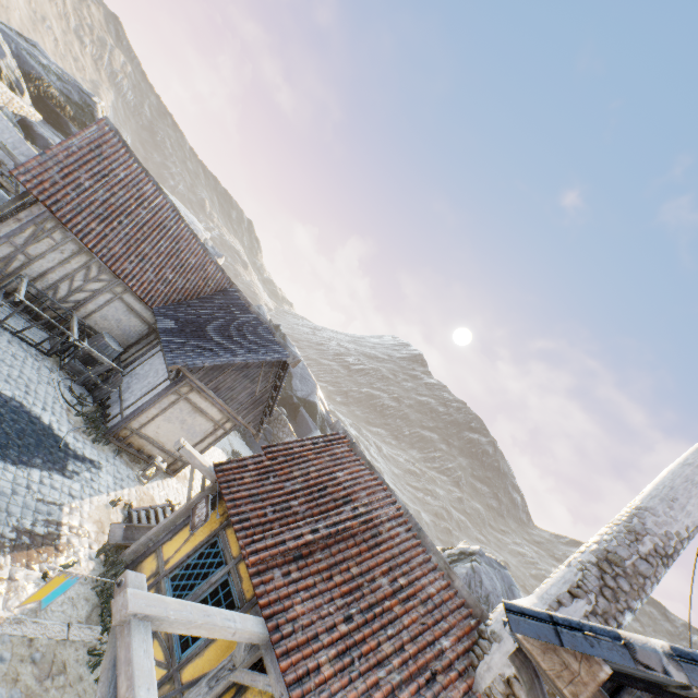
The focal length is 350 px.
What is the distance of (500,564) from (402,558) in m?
9.69

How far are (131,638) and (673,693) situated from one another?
4404mm

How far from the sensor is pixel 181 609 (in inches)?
167

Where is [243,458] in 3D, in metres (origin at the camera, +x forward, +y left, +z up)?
(8.51, 2.57, -2.67)

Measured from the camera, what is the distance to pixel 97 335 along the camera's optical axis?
1241 centimetres

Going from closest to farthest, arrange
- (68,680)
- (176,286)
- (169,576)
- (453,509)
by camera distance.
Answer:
(68,680), (169,576), (176,286), (453,509)

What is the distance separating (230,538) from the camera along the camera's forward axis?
726cm

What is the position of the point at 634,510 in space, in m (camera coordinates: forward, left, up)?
(6.61, -5.40, -3.07)

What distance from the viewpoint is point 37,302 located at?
1123 centimetres

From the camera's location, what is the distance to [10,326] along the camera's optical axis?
1010 centimetres

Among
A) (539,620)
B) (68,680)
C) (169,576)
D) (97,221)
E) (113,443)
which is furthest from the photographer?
(97,221)

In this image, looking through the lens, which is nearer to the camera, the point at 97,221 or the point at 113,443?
the point at 113,443

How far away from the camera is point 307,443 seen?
9492mm

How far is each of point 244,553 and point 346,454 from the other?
3.75m

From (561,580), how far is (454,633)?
214 centimetres

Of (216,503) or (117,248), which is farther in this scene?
(117,248)

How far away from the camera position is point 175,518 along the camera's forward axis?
7953 mm

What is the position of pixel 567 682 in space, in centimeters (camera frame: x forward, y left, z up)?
(168, -106, -161)

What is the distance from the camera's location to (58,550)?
687 cm

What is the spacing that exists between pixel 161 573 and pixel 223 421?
18.9ft

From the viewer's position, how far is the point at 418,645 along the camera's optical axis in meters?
5.95

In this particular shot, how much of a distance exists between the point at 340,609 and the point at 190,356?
8067 millimetres

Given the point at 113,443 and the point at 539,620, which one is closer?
the point at 539,620
